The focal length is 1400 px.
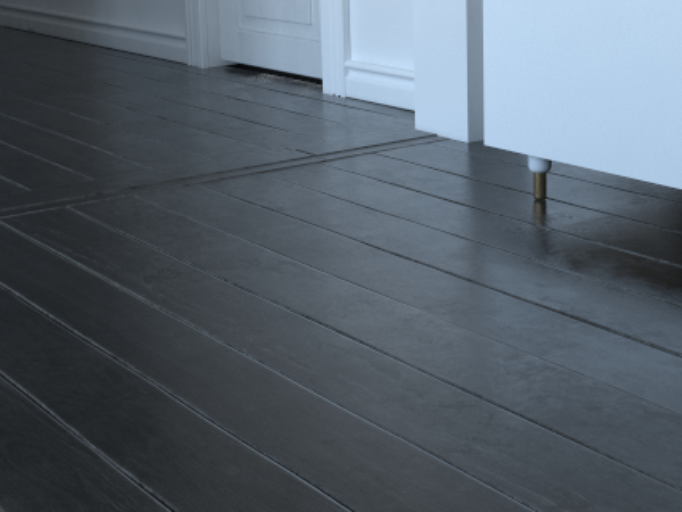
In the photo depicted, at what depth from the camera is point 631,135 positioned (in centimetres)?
272

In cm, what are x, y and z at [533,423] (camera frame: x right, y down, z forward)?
(25, 22, 192)

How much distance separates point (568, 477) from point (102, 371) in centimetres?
75

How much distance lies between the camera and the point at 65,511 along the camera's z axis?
168 cm

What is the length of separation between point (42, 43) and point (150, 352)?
4.12 metres

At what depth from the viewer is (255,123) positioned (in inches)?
161

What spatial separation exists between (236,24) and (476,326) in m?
2.98

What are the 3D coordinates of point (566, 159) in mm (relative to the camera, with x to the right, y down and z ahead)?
(454, -197, 2884)

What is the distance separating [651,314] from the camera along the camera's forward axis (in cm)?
234

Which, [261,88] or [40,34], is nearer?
[261,88]

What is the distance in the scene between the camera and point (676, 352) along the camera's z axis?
85.6 inches

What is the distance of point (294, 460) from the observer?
5.97 ft

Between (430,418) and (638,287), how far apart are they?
0.69 metres

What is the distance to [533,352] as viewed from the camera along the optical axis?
219cm

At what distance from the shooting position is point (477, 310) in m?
2.38

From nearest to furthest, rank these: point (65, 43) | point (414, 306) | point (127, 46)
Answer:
point (414, 306), point (127, 46), point (65, 43)

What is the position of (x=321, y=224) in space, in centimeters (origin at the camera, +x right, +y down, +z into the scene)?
(-4, -7, 294)

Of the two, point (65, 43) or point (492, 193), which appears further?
point (65, 43)

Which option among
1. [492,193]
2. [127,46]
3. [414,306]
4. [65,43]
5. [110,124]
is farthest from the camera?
[65,43]

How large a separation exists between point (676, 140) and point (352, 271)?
0.64 m

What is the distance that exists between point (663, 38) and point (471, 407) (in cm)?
97

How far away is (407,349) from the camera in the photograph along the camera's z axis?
86.9 inches
